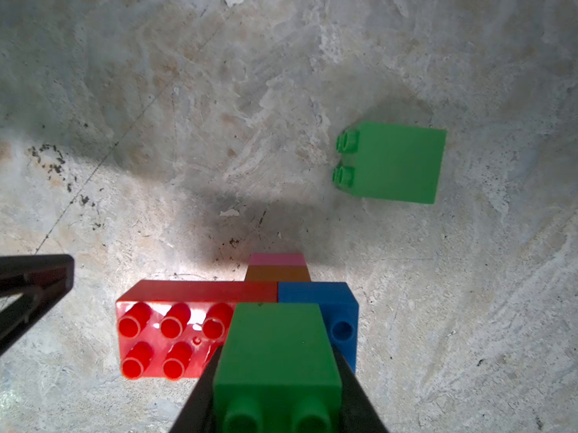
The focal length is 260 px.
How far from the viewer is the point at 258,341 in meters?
0.075

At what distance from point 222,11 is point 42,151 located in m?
0.117

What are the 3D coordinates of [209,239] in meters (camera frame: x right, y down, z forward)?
(-0.045, 0.012, 0.147)

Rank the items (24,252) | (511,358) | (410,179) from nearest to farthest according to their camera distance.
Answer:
(410,179) < (24,252) < (511,358)

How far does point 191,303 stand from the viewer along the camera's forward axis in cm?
9.7

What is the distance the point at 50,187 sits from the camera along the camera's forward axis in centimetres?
13.5

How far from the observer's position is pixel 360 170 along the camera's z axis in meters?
0.114

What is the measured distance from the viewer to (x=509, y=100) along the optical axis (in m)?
0.145

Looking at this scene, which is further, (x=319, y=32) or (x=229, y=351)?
(x=319, y=32)

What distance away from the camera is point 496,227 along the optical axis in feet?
0.517

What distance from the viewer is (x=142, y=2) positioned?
12.3cm

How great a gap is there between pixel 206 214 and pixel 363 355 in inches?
4.87

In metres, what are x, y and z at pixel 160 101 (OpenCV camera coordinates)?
(-0.067, -0.056, 0.132)

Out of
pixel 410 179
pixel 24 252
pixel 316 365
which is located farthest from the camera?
pixel 24 252

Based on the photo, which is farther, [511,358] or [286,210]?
[511,358]

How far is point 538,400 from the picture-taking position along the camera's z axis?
0.592ft

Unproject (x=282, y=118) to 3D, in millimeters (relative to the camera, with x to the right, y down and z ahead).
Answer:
(-4, -48, 138)

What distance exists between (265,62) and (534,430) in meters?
0.269

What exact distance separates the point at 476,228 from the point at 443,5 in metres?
0.111

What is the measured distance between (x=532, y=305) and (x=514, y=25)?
5.73 inches

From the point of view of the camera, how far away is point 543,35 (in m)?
0.140

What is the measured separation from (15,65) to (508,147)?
0.261 metres

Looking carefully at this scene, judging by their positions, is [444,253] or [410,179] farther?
[444,253]
